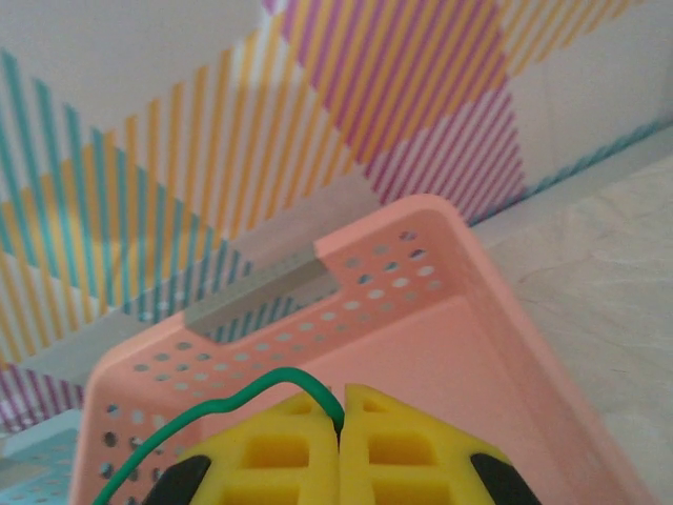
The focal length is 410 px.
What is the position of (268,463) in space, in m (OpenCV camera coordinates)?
(-0.011, 0.037, 0.072)

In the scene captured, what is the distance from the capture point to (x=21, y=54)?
0.148 meters

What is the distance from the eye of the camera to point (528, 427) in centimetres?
18.8

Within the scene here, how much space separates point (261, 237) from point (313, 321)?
0.196 ft

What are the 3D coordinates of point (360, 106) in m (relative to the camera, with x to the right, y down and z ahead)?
(0.014, -0.071, 0.199)

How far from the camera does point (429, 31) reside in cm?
18.1

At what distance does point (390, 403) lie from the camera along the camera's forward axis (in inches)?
3.17

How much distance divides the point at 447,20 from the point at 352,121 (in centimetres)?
6.0

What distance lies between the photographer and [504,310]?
0.146 m

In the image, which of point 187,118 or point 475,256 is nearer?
point 475,256

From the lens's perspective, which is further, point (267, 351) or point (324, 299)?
point (267, 351)

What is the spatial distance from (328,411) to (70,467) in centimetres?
24.5

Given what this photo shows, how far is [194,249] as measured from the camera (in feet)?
0.781

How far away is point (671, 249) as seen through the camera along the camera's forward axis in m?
0.207

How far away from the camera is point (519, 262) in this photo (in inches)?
9.44

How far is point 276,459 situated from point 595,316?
19.8cm

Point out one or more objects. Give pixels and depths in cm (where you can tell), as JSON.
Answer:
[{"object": "green strand", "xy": [213, 405]}, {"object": "pink basket", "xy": [441, 315], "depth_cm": 23.3}]
